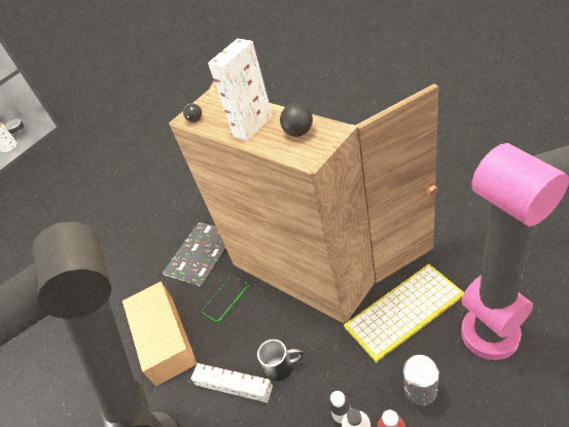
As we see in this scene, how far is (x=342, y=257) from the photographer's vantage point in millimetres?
1134

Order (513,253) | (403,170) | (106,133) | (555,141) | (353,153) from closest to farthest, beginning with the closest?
(513,253) → (353,153) → (403,170) → (555,141) → (106,133)

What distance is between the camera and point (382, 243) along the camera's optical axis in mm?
1257

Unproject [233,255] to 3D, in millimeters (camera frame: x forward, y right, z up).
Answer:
(1460, -155, -127)

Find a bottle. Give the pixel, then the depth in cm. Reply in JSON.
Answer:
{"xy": [339, 406], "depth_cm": 106.0}

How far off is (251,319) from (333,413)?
381 mm

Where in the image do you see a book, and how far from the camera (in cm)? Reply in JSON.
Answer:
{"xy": [197, 255], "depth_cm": 155.9}

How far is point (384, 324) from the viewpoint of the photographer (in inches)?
49.37

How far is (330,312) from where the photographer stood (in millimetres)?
1300

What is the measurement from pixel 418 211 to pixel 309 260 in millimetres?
320

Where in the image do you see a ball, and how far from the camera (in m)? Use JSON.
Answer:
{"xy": [295, 119], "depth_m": 0.947}

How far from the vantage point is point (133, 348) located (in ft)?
4.519

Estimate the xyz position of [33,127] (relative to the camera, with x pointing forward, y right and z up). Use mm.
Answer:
(2337, -1220, 420)

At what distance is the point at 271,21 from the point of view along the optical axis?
8.615 feet

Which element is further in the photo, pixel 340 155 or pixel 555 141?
pixel 555 141

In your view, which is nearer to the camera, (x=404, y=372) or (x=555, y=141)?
(x=404, y=372)

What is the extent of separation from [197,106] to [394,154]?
45.3cm

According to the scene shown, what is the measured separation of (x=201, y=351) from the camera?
52.23 inches

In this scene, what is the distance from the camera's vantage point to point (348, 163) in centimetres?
100.1

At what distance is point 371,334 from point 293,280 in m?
0.246
